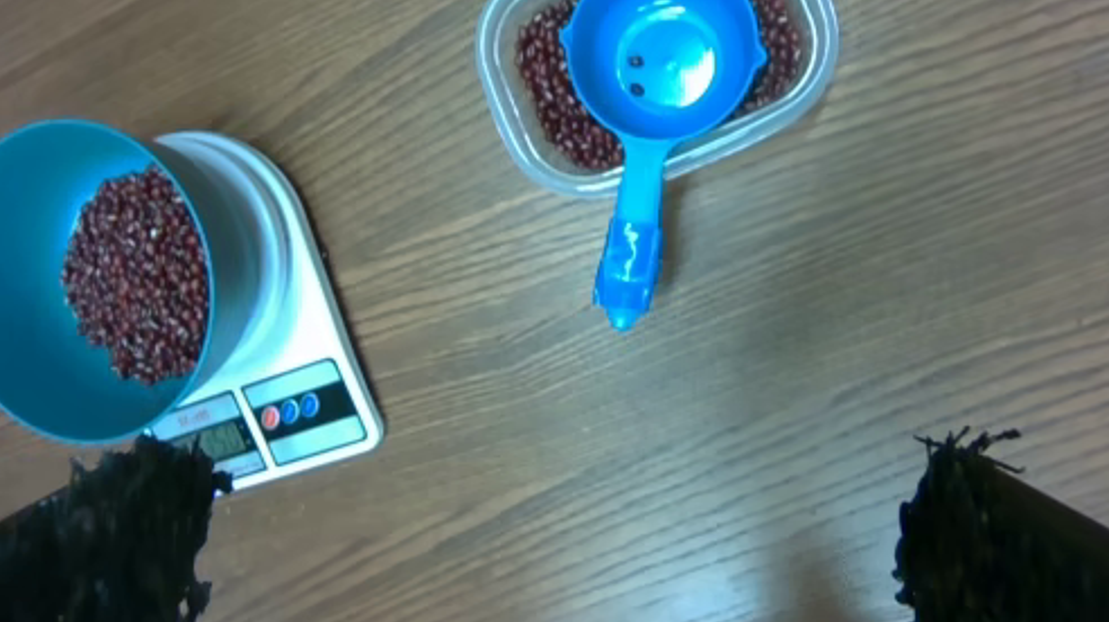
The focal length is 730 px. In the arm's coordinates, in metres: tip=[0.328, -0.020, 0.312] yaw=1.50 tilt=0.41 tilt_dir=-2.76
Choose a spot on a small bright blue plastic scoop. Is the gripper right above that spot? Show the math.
Small bright blue plastic scoop: pixel (659, 37)
Spot straight below the gripper: (673, 242)
Offset right in the picture ≈ -0.008 m
Offset up in the picture ≈ 0.108 m
Picture right, in the arm's axes = (cos(yaw), sin(yaw)) = (cos(1.50), sin(1.50)) = (0.071, 0.997)
Picture up, in the arm's axes = (-sin(yaw), cos(yaw)) = (-0.997, 0.071)
Move = offset right * picture right + offset up * picture up = -0.008 * (0.071, 0.997) + 0.108 * (-0.997, 0.071) = (-0.108, 0.000) m
Goal = tip + move = (0.328, -0.020) + (-0.108, 0.000) = (0.220, -0.020) m
Distance to move = sqrt((-0.108)^2 + 0.000^2) = 0.108 m
Lined up (within 0.02 m)? 0.108 >= 0.02, so no
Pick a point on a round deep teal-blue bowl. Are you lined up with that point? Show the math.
Round deep teal-blue bowl: pixel (39, 368)
Spot straight below the gripper: (673, 242)
Offset right in the picture ≈ -0.349 m
Offset up in the picture ≈ -0.075 m
Picture right, in the arm's axes = (cos(yaw), sin(yaw)) = (cos(1.50), sin(1.50)) = (0.071, 0.997)
Picture up, in the arm's axes = (-sin(yaw), cos(yaw)) = (-0.997, 0.071)
Move = offset right * picture right + offset up * picture up = -0.349 * (0.071, 0.997) + (-0.075) * (-0.997, 0.071) = (0.050, -0.353) m
Goal = tip + move = (0.328, -0.020) + (0.050, -0.353) = (0.378, -0.373) m
Distance to move = sqrt(0.050^2 + (-0.353)^2) = 0.357 m
Lined up (within 0.02 m)? 0.357 >= 0.02, so no
